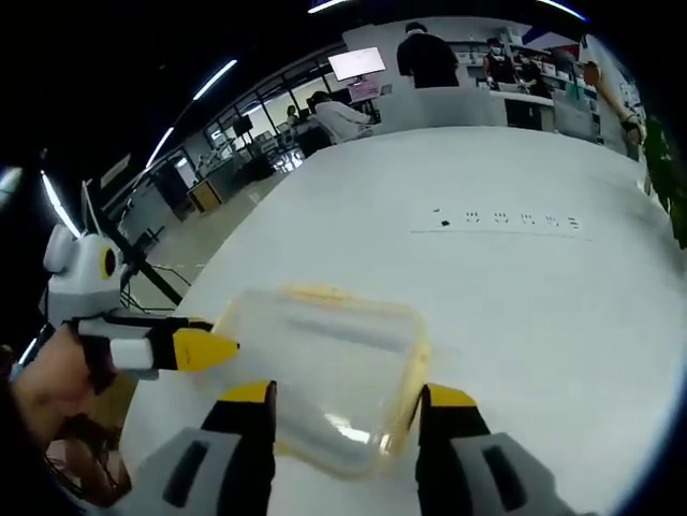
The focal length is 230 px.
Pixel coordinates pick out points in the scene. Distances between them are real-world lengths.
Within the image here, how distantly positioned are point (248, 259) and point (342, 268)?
213 mm

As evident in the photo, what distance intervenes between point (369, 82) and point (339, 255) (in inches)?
105.17

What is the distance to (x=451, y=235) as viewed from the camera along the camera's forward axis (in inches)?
10.17

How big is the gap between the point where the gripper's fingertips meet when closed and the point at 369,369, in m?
0.031

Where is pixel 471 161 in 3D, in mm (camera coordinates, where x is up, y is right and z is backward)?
(238, 264, -376)

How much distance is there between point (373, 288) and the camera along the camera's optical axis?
0.248 m

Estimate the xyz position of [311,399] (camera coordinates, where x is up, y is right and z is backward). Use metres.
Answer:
(-0.095, -0.026, -0.154)

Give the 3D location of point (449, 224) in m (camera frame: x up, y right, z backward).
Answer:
(0.068, 0.138, -0.273)

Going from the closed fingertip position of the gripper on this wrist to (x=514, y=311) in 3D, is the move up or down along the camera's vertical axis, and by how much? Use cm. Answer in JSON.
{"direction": "up", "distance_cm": 2.2}

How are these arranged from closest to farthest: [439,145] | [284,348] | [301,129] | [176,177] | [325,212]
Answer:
[284,348] → [325,212] → [439,145] → [301,129] → [176,177]

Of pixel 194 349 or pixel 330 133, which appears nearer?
pixel 194 349

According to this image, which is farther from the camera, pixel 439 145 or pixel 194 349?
pixel 439 145

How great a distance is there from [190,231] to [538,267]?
4.577m

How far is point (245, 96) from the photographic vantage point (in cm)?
340.5

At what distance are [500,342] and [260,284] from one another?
320mm

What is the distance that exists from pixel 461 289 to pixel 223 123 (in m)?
5.804

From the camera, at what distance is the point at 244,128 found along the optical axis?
3113mm

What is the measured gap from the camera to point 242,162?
3.850 metres

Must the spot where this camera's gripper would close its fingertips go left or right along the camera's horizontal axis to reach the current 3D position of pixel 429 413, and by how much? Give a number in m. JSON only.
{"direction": "right", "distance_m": 0.024}

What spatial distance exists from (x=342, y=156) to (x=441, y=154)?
13.22 inches

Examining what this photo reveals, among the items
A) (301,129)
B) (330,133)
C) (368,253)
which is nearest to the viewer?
(368,253)

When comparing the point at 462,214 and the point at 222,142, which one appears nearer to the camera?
the point at 462,214

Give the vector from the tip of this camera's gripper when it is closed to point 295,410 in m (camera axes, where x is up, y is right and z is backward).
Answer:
(-0.050, -0.050, -0.025)

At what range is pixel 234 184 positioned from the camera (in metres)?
3.862

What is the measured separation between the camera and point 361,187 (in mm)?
436

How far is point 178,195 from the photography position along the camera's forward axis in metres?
3.901

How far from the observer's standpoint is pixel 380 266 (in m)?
0.266
